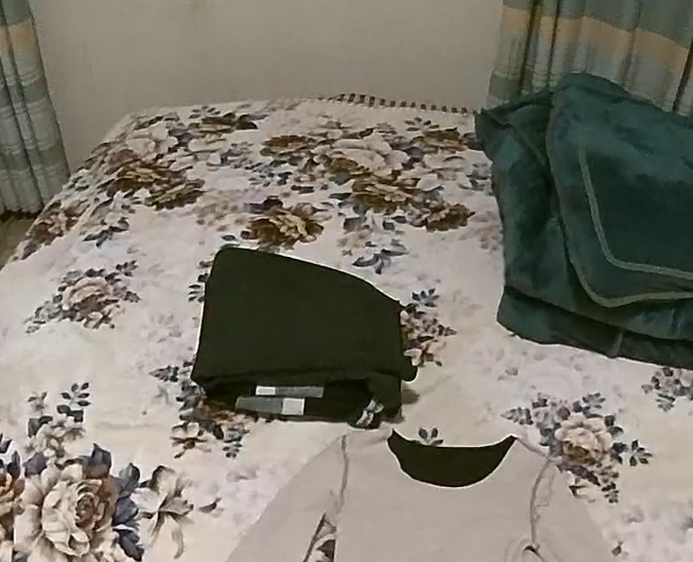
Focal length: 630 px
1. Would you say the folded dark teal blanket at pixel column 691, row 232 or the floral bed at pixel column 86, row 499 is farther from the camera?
It would be the folded dark teal blanket.
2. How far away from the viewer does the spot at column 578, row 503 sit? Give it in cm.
Close to 81.3 centimeters.
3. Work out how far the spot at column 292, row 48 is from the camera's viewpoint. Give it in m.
Roughly 1.930 meters from the viewpoint.
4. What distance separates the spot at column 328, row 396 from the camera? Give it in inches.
It's 35.0 inches away.
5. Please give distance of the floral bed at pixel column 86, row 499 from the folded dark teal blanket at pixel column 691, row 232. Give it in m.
About 1.031 meters apart.
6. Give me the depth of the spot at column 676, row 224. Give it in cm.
Approximately 94.8 centimeters.
